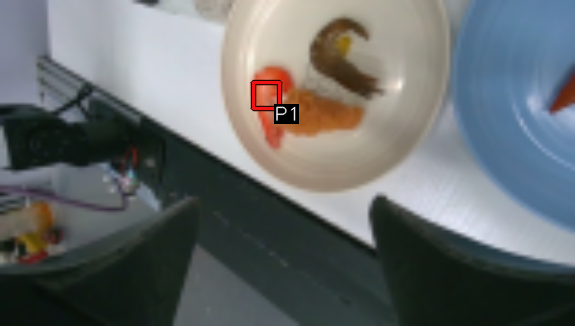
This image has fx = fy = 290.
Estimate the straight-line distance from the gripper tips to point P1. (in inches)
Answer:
Approx. 6.1 inches
